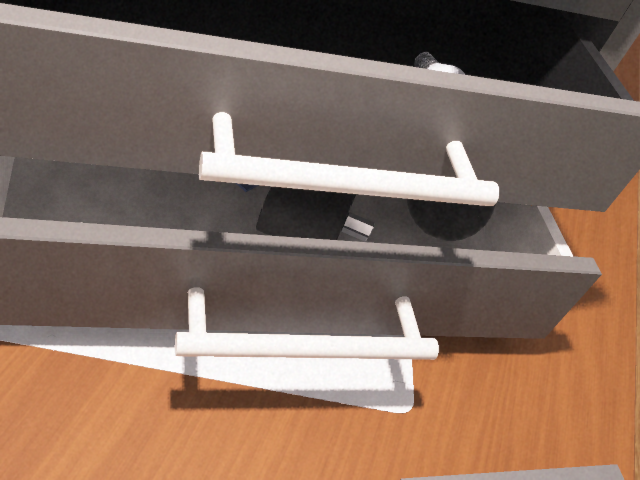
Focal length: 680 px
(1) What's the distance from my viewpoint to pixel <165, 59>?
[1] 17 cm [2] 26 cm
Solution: [2]
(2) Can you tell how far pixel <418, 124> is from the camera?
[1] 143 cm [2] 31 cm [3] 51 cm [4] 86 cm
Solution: [2]
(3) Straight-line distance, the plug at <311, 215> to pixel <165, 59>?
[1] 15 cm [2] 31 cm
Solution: [1]
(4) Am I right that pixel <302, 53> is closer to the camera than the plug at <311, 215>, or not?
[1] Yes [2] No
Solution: [1]
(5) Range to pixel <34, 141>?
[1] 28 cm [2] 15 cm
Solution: [1]
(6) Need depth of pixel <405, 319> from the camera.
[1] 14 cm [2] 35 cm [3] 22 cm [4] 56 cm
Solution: [2]
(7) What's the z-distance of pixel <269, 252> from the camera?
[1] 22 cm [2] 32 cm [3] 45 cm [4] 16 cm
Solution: [2]
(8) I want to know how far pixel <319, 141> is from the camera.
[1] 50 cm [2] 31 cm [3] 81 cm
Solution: [2]
